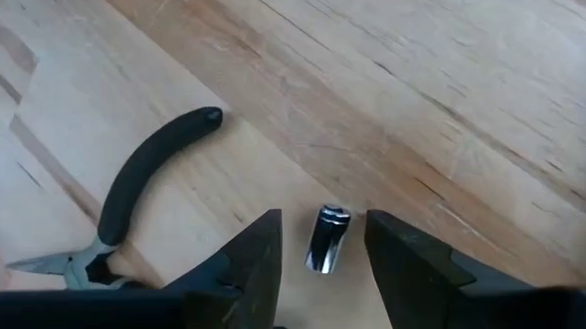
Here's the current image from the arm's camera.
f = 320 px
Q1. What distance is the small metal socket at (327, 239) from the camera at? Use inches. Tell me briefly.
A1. Maybe 4.3 inches.

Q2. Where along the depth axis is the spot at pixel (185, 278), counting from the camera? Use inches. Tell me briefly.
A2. Around 2.5 inches.

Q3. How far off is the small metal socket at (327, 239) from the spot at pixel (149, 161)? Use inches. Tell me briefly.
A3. Close to 3.0 inches.

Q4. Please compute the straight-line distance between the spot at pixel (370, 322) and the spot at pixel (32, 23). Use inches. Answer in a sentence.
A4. I'd say 8.1 inches.

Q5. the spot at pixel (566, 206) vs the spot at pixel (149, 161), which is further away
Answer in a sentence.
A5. That would be the spot at pixel (149, 161).

